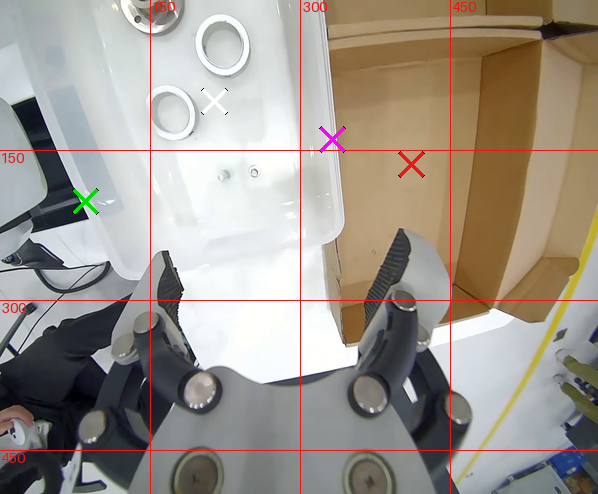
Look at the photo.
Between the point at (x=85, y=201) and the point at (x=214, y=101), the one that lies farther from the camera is the point at (x=214, y=101).
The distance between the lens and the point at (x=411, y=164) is 26.8 cm.
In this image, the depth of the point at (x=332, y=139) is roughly 16.3 cm.
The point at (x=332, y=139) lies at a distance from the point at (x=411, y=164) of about 15.9 cm.
